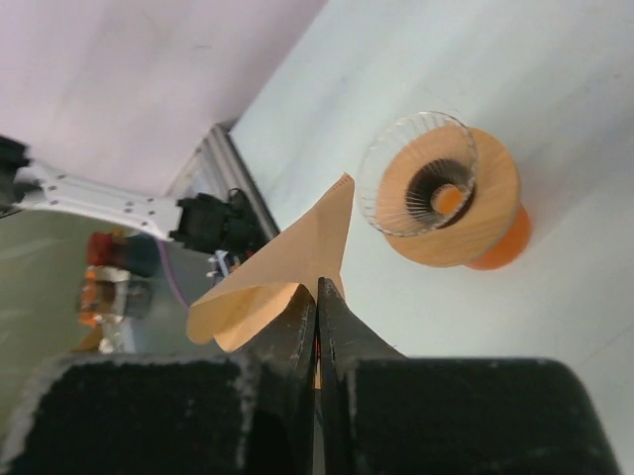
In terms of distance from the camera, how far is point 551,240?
1.267ft

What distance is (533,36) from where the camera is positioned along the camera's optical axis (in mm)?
439

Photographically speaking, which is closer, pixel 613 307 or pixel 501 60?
pixel 613 307

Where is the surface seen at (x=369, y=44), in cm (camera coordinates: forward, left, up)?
(60.1, -7.6, 30.6)

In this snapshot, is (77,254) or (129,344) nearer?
(129,344)

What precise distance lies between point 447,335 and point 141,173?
29.10 inches

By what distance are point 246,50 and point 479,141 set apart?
1.981ft

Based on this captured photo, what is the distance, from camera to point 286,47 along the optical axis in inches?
30.87

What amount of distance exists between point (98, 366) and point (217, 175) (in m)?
0.800

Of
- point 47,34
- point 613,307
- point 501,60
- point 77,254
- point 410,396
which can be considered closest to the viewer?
point 410,396

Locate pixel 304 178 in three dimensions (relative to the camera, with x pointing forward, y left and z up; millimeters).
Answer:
(633, 27, 100)

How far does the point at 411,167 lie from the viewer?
0.342 meters

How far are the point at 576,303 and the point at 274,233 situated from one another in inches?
17.08

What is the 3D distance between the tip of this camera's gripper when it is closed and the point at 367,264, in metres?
0.377

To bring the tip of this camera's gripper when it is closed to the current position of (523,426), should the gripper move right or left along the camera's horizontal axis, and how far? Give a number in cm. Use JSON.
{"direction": "right", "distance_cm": 1.7}

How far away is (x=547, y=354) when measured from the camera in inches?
14.51

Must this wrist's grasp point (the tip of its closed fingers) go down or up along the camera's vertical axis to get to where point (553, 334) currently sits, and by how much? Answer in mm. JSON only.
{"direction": "down", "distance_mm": 75}

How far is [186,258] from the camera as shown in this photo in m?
0.806

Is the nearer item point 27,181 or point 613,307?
point 613,307

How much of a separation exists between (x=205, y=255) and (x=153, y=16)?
43.0 centimetres

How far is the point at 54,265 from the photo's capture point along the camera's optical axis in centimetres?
159.4

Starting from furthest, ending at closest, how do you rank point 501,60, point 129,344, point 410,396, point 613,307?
point 129,344 → point 501,60 → point 613,307 → point 410,396

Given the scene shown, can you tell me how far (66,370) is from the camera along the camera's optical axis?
0.034 m

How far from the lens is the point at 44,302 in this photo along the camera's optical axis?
5.195 ft

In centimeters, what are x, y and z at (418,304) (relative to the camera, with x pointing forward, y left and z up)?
(46.3, -11.6, -7.7)

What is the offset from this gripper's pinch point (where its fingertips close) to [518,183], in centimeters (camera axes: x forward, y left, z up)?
(13.4, -14.7, 5.8)

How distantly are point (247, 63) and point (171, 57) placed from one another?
14.5 cm
